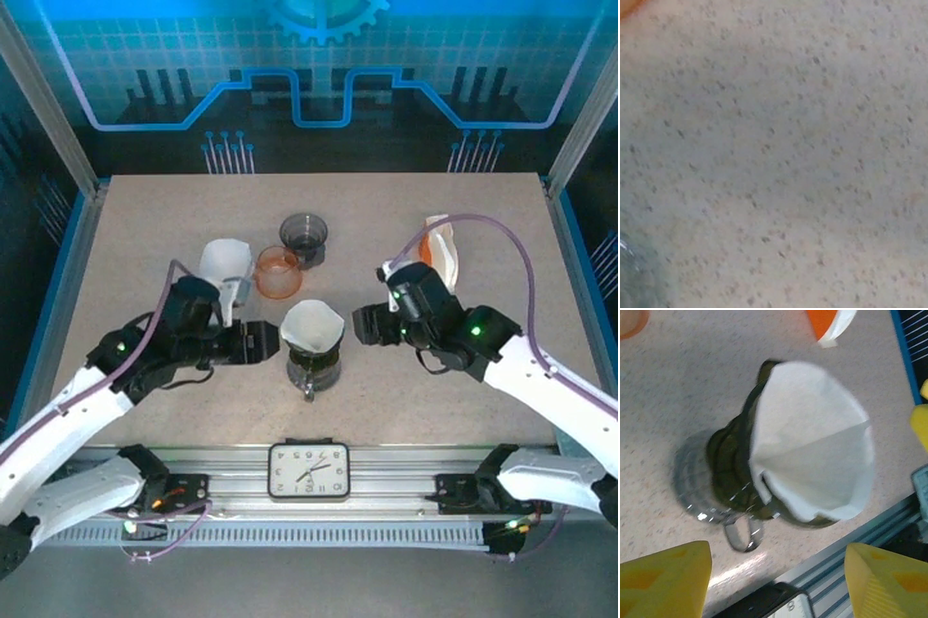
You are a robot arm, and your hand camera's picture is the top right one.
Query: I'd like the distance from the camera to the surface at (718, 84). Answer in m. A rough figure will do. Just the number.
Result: 0.33
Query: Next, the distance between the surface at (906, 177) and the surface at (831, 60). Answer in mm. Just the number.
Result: 83
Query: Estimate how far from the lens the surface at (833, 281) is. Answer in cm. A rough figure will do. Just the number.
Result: 29
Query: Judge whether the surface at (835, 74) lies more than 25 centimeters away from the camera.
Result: Yes.
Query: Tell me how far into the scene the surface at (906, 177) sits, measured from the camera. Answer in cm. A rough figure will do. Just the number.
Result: 31
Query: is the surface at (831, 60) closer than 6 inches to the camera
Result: No.
